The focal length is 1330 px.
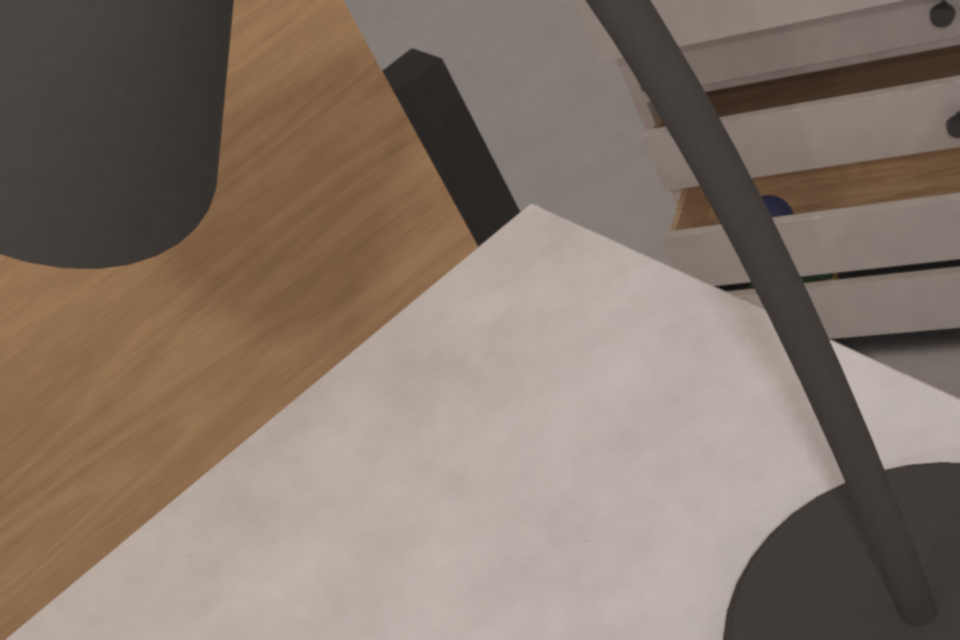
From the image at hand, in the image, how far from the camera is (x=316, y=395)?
69.4 centimetres

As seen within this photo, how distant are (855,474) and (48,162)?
23.8 centimetres

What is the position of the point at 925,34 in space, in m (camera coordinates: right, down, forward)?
(0.504, -0.323, 1.507)

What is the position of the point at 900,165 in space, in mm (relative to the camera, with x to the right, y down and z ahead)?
(535, -197, 1697)

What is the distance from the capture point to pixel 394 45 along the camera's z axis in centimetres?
294.6

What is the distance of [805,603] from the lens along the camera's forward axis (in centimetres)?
45.7

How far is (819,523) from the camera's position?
18.84 inches

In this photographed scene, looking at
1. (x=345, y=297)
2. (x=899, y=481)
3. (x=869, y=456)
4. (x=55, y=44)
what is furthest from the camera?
(x=345, y=297)

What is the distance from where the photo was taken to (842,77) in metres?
1.711

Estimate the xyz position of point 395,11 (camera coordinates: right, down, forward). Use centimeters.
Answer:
(-19.5, -71.2, 307.9)

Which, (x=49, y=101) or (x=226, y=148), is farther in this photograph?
(x=226, y=148)

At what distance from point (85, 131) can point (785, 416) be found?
0.333m

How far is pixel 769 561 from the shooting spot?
47.5cm

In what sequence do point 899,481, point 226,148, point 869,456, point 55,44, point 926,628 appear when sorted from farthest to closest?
point 226,148 → point 899,481 → point 926,628 → point 869,456 → point 55,44

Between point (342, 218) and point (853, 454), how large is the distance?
0.513 meters

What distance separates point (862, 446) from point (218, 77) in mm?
206

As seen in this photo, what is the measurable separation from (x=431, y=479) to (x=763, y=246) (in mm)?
302

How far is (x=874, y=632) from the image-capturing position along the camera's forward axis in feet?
1.435

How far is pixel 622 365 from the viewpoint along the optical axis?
612mm

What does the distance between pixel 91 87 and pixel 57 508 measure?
1.817 feet

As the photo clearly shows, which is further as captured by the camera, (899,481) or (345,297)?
(345,297)

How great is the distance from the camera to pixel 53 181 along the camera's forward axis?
1.032 feet
